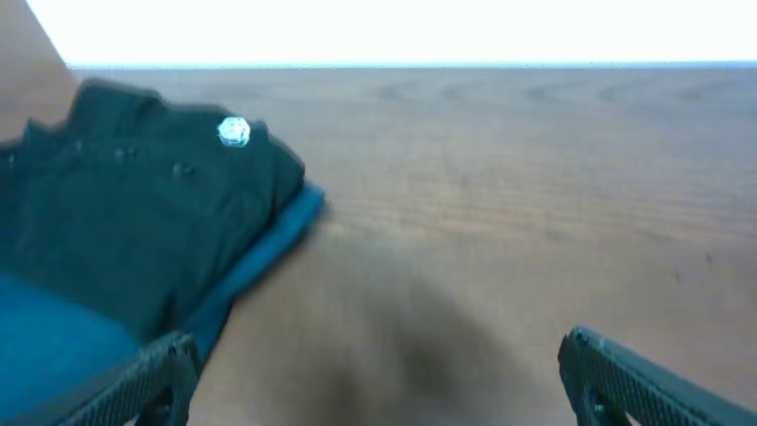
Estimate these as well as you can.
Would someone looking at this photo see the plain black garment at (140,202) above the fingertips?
Yes.
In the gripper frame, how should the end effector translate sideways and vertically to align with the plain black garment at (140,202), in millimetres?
The gripper should go 144mm left and 23mm down.
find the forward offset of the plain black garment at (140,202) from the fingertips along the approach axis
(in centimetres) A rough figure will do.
Estimated 14cm.
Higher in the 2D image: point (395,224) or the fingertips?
In the 2D image, point (395,224) appears higher than the fingertips.
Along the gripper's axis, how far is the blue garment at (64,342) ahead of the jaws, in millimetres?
Roughly 77mm ahead of the tips.
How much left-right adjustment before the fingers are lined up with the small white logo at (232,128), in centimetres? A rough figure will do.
Looks like 11cm left.
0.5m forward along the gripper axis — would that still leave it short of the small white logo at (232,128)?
No
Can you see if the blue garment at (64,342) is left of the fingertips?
Yes
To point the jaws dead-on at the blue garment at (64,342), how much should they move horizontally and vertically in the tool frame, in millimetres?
Move 165mm left and 76mm down.
